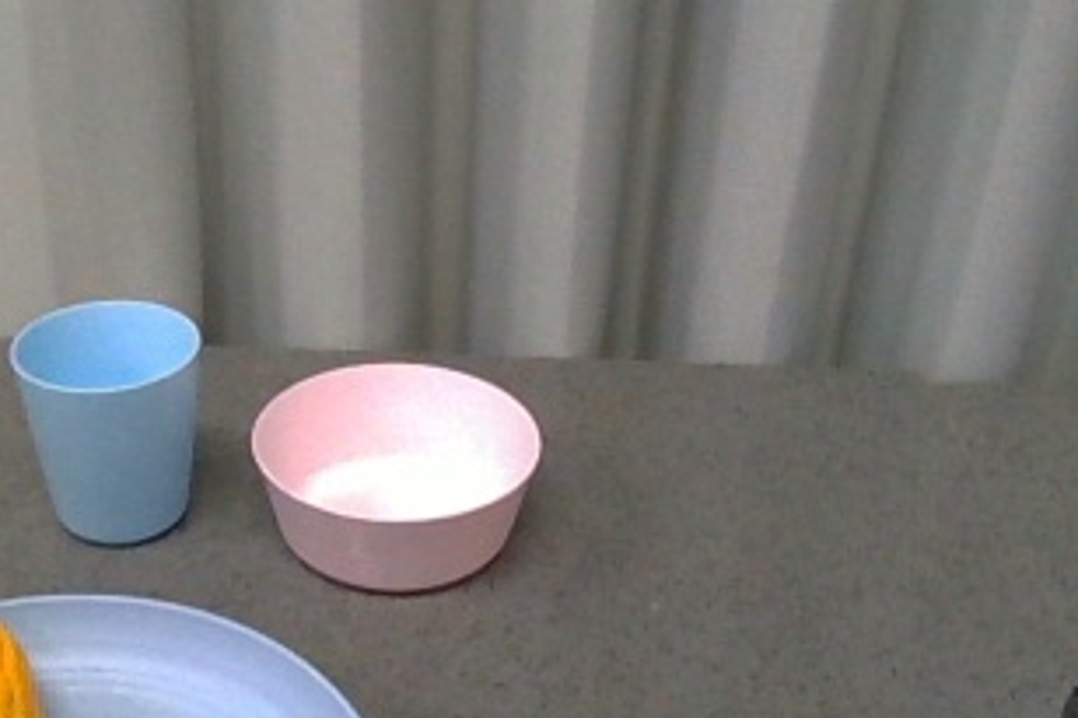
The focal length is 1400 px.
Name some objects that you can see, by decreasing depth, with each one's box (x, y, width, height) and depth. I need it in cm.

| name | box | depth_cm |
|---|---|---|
| pink bowl | [252, 361, 290, 231] | 63.3 |
| blue cup | [10, 301, 190, 245] | 61.7 |

